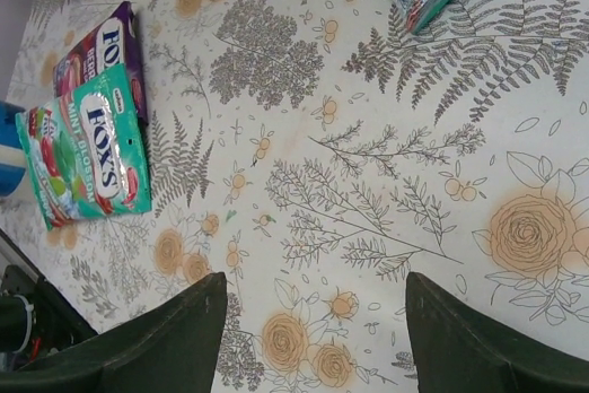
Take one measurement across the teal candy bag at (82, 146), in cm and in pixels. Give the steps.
Real size ≈ 12.2 cm
Edges: (70, 93), (99, 217)
Size in pixels = √((99 - 70)² + (217 - 93)²) = 127 px
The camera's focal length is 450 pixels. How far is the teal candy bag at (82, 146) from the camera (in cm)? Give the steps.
Depth = focal length · real size / size in pixels = 450 · 12.2 / 127 = 43.2 cm
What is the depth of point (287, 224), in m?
0.315
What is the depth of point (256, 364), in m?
0.317
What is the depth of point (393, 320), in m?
0.261
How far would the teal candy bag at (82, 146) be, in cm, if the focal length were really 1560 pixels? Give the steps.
Depth = focal length · real size / size in pixels = 1560 · 12.2 / 127 = 149.9 cm
